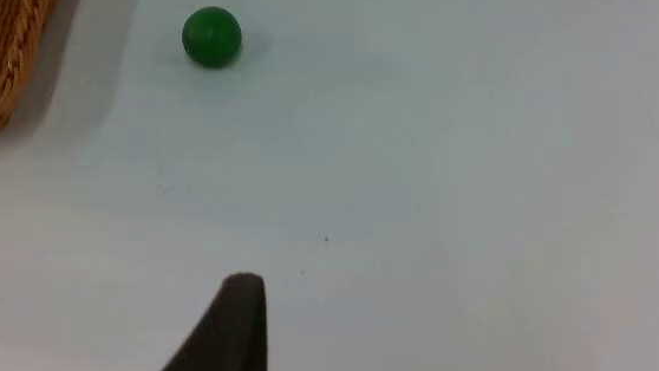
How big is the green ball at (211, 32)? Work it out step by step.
Real size: about 4.5 cm
Edges: (211, 7), (211, 67)
Apparent size = 67 - 7 = 60 px
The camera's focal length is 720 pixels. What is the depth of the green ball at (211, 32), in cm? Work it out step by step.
Depth = focal length * real size / apparent size = 720 * 4.5 / 60 = 54.0 cm
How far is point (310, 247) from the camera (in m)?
0.444
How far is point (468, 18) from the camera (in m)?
0.572
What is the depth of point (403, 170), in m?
0.478
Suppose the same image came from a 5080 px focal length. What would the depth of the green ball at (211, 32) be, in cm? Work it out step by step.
Depth = focal length * real size / apparent size = 5080 * 4.5 / 60 = 381.0 cm
